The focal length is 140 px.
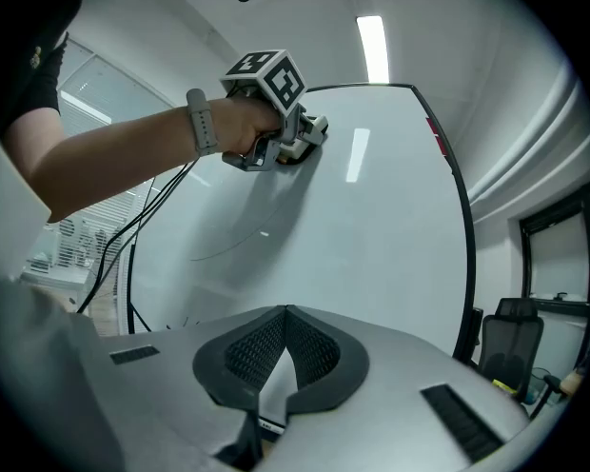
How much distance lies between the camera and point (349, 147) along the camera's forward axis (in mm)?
250

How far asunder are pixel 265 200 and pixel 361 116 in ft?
0.96

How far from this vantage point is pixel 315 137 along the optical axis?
0.24 metres

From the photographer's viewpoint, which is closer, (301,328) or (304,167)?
(301,328)

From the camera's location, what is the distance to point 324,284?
8.77 inches

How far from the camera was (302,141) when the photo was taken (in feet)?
0.83

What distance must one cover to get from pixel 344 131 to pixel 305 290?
1.079 ft

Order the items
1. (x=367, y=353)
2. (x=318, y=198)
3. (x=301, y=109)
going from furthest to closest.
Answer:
1. (x=318, y=198)
2. (x=301, y=109)
3. (x=367, y=353)

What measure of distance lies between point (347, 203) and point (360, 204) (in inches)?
0.82

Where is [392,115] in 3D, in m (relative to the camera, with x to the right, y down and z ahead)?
(0.224, -0.271, 0.229)

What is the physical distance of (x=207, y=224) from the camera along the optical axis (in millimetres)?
333

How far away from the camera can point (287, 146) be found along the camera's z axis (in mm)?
262

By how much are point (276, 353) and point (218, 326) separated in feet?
0.16

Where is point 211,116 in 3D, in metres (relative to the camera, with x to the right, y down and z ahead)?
(-0.093, -0.134, 0.117)

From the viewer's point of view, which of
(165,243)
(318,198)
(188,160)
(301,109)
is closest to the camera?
(188,160)

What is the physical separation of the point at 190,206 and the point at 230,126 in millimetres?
343

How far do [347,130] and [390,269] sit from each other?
0.942 ft

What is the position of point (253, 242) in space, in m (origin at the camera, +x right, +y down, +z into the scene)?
(-0.082, 0.013, 0.279)

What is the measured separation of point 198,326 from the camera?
0.205 ft

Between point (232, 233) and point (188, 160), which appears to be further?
point (232, 233)

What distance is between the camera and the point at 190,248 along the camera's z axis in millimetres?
341

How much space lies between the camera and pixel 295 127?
18.4 centimetres

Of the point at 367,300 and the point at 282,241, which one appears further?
the point at 282,241
